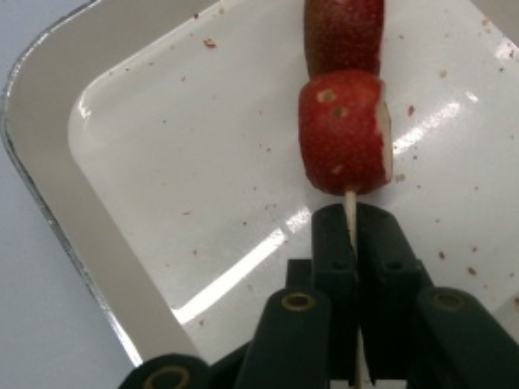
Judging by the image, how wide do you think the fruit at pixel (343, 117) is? The fruit at pixel (343, 117): about 20 mm.
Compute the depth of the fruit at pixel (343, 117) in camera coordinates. Its depth is about 85 mm.
